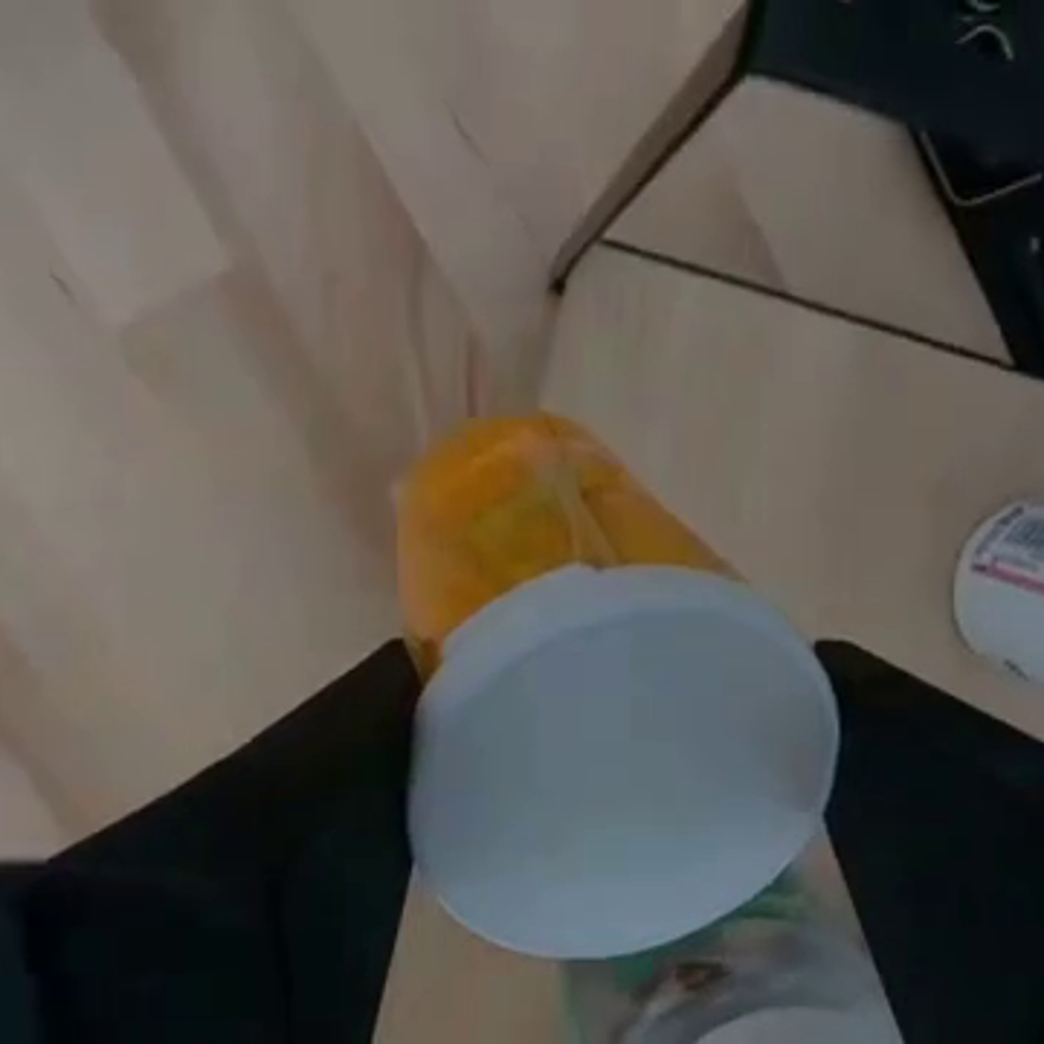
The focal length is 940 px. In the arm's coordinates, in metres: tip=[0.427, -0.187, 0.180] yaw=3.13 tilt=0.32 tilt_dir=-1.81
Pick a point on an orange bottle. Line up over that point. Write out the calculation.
Orange bottle: at (549, 558)
Going straight down, the gripper lands at: (629, 693)
Offset right in the picture ≈ -0.010 m
Offset up in the picture ≈ 0.017 m
Picture right, in the arm's axes = (cos(yaw), sin(yaw)) = (cos(3.13), sin(3.13)) = (-1.000, 0.012)
Picture up, in the arm's axes = (-sin(yaw), cos(yaw)) = (-0.012, -1.000)
Move = offset right * picture right + offset up * picture up = -0.010 * (-1.000, 0.012) + 0.017 * (-0.012, -1.000) = (0.010, -0.017) m
Target = tip + move = (0.427, -0.187) + (0.010, -0.017) = (0.437, -0.204) m
Distance to move = sqrt(0.010^2 + (-0.017)^2) = 0.01972 m
Lined up before moving (within 0.02 m)? 0.01972 < 0.02, so yes
